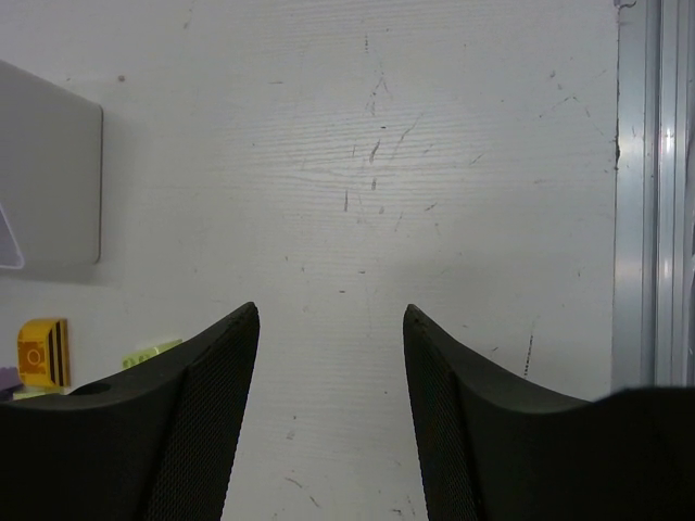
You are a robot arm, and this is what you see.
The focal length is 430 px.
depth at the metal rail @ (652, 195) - 28.5cm
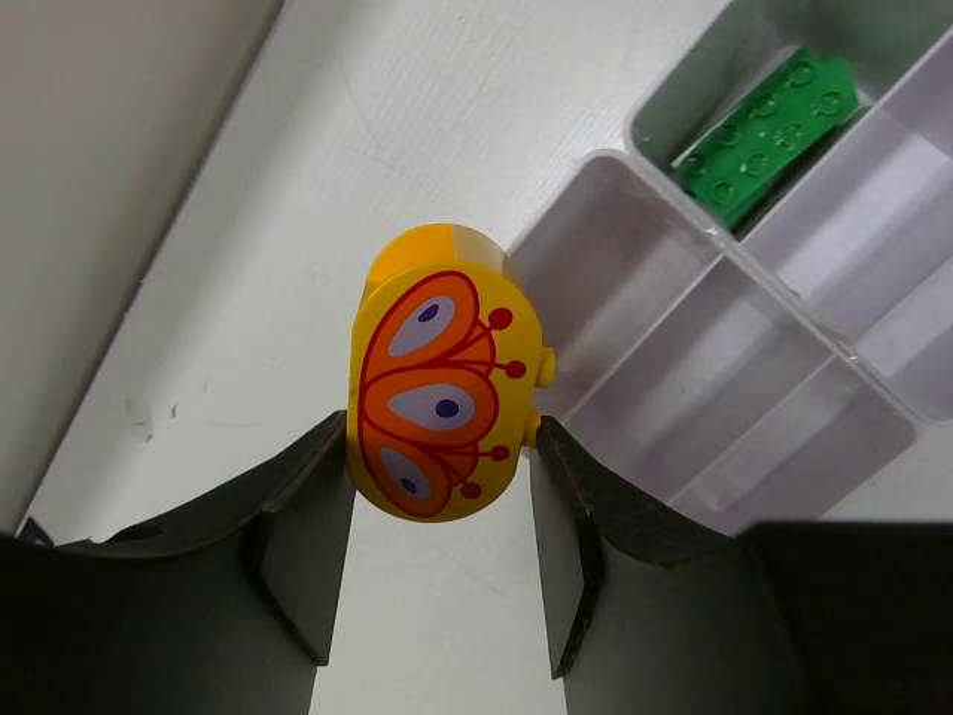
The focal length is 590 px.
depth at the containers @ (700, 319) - 28.6cm
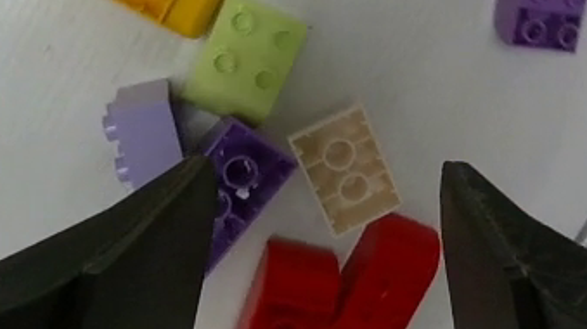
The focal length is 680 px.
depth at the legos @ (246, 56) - 24.7cm
